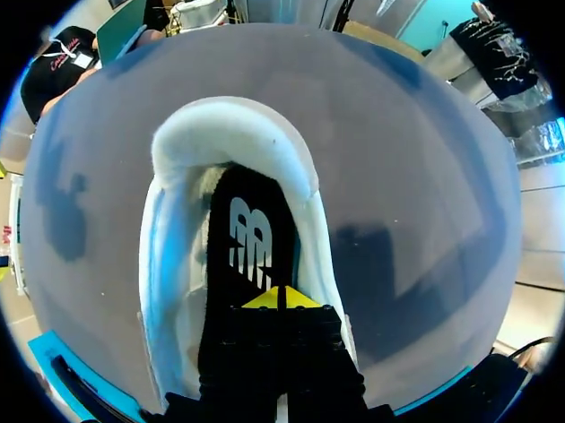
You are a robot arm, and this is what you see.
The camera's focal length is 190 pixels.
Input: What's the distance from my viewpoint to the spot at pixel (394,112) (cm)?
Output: Close to 17.5cm.
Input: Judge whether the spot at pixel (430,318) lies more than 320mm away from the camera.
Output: no
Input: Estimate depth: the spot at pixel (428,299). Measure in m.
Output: Close to 0.164m.
